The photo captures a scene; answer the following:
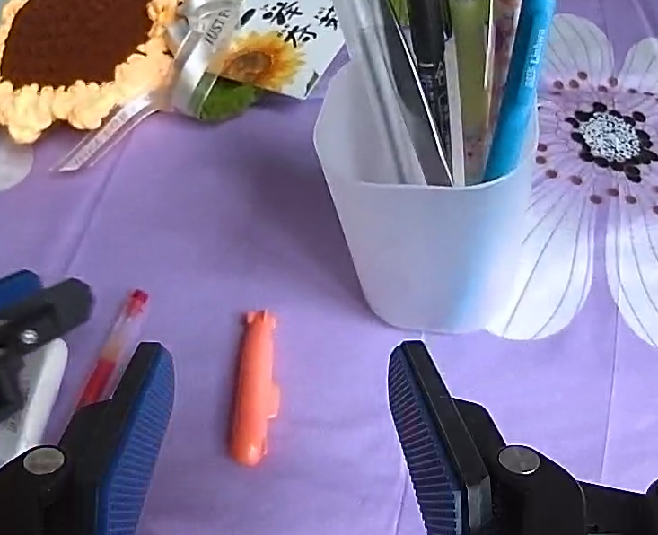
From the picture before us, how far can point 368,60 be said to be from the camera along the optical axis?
178 mm

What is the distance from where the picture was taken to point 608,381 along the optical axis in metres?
0.20

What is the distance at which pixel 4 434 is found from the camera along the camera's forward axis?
0.22 meters

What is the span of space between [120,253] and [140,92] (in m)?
0.12

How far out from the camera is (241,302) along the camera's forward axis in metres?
0.25

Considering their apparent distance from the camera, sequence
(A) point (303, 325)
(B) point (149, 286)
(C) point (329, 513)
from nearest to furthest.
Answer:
(C) point (329, 513) → (A) point (303, 325) → (B) point (149, 286)

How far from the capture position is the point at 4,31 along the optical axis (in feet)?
1.21

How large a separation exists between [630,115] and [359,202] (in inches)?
7.68

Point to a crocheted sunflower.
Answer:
(76,39)

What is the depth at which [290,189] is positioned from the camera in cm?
28.6

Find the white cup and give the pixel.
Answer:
[431, 226]

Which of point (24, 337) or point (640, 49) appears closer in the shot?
point (24, 337)

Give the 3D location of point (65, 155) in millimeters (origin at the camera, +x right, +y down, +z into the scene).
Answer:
(-183, -75, 348)

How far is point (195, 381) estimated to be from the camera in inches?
9.26

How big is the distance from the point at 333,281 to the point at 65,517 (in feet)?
0.63

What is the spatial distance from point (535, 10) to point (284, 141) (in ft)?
0.62

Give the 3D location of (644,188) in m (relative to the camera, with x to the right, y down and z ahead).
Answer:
(0.157, -0.035, 0.240)

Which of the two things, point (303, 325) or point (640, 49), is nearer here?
point (303, 325)

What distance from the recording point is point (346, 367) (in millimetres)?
226
